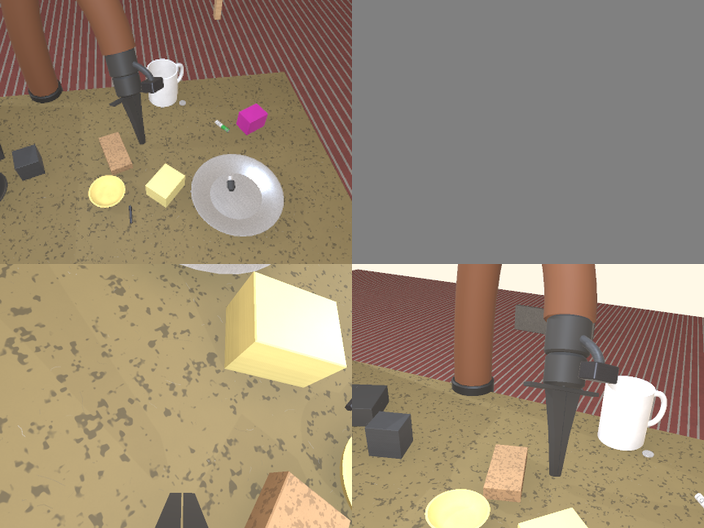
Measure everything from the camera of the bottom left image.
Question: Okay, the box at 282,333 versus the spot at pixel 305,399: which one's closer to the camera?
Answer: The box at 282,333.

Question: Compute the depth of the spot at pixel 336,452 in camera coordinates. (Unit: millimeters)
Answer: 196mm.

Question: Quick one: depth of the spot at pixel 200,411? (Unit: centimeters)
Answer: 17cm.

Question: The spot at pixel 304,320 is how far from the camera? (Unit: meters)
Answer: 0.17m.

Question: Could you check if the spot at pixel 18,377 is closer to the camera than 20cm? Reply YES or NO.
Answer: YES.

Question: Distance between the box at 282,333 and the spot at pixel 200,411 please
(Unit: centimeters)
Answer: 7cm.

